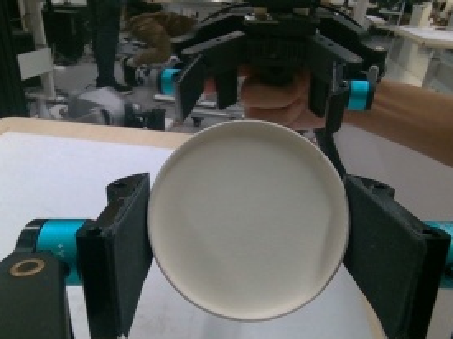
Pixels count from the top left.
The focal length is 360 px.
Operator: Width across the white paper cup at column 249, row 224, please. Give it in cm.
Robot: 4.9
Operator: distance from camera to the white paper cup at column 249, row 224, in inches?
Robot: 3.4
